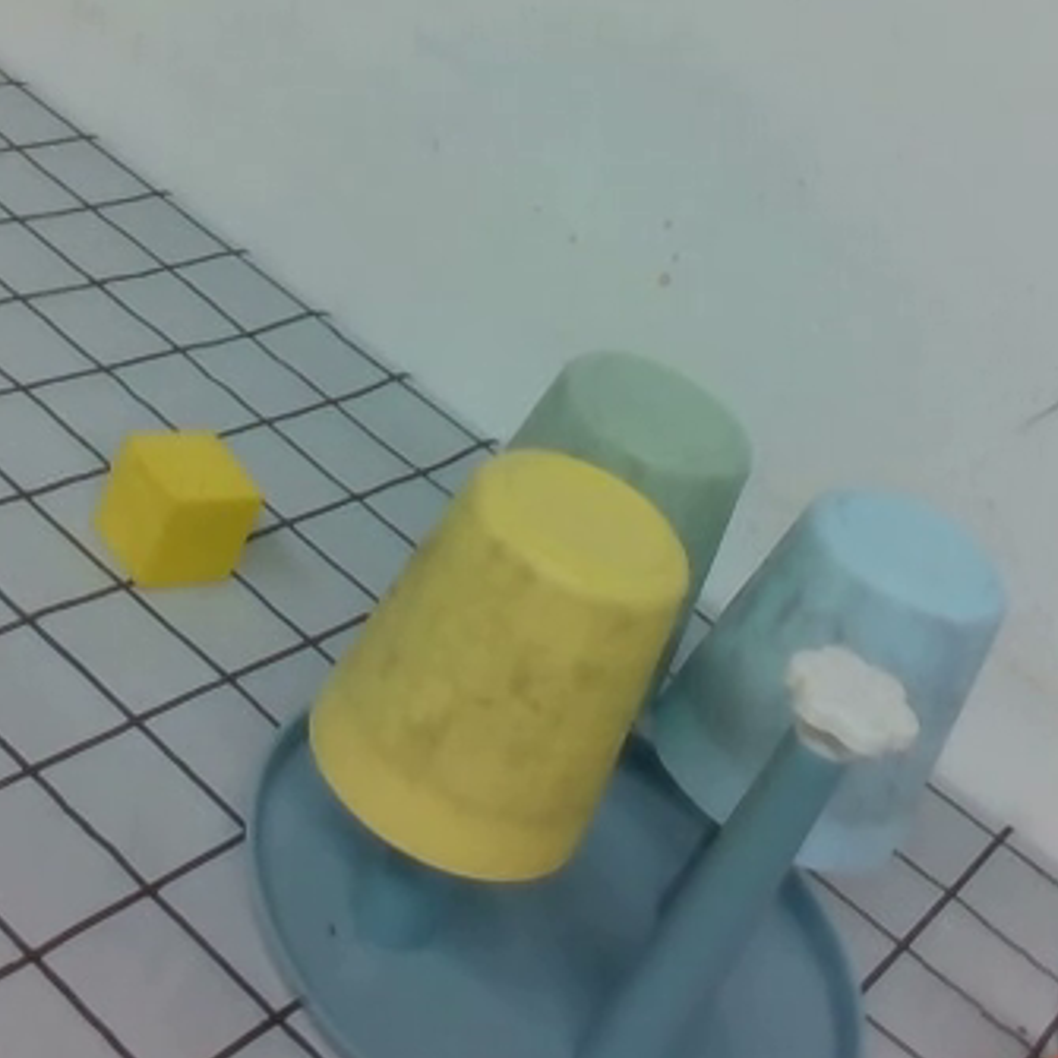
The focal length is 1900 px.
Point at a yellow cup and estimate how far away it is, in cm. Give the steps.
Location: (478, 712)
Endpoints: (380, 603), (631, 722)
Apparent size = √((631 - 380)² + (722 - 603)²) = 278 px
Real size ≈ 5.7 cm
Depth = focal length · real size / apparent size = 1900 · 5.7 / 278 = 39.0 cm
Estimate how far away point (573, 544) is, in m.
0.368
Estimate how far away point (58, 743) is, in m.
0.466
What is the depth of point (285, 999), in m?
0.425
